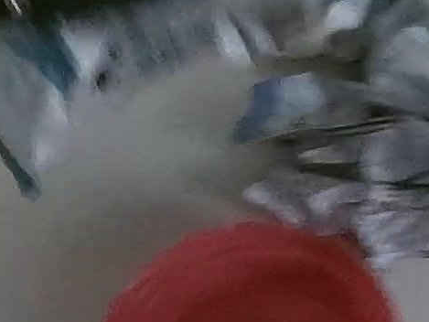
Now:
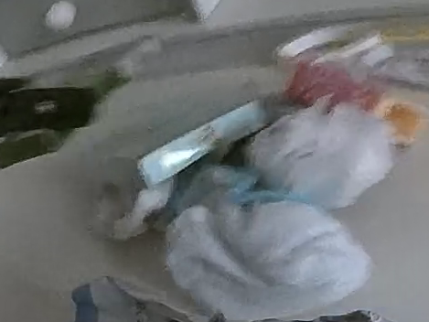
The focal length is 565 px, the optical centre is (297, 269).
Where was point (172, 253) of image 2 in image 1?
[382, 73]
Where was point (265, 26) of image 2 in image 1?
out of view
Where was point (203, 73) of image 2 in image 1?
out of view
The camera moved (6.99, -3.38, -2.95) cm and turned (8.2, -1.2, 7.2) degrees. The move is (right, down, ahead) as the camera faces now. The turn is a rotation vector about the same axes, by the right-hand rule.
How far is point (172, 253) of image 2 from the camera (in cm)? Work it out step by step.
Match in image 1: (382, 73)
Lens distortion: too large to triangulate
Estimated depth: about 20.2 cm
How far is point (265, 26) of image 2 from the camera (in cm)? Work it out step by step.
Match in image 1: out of view, so can't triangulate
Estimated depth: about 34.7 cm
